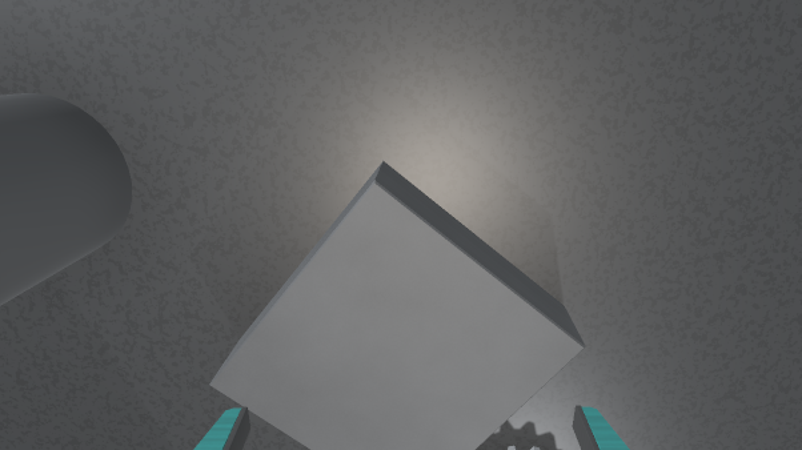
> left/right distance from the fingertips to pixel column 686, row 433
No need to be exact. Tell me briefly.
15 centimeters to the right, more or less.
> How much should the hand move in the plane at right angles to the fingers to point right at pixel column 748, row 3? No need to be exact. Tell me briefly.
I'd say 14 centimeters to the right and 11 centimeters up.
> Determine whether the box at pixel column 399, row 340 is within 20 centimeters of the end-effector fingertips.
yes
